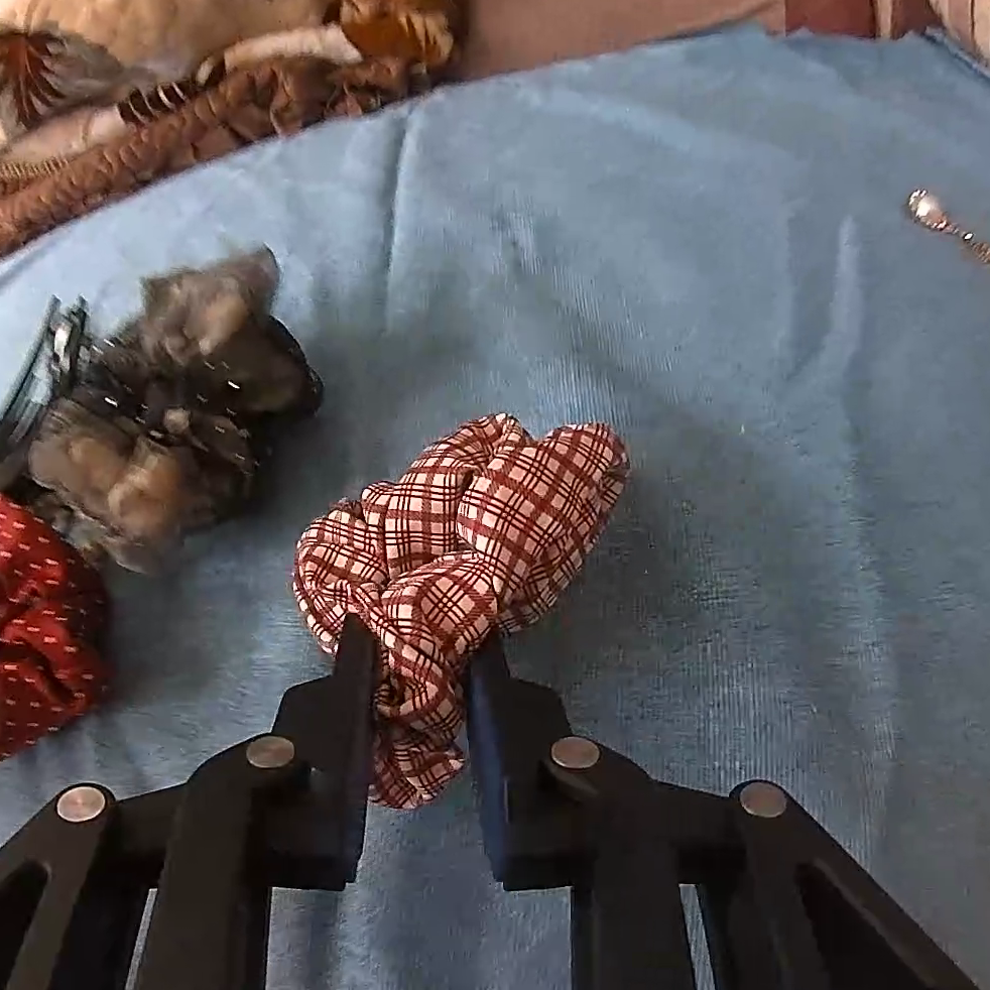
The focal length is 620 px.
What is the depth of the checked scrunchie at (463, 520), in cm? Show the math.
Real size ≈ 4.9 cm
Edge pixels: (326, 514), (517, 628)
Size in pixels = √((517 − 326)² + (628 − 514)²) = 222 px
Distance = focal length × real size ÷ size in pixels = 620 × 4.9 ÷ 222 = 13.7 cm
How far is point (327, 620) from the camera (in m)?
0.128
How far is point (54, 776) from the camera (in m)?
0.160
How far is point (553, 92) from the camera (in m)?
0.314
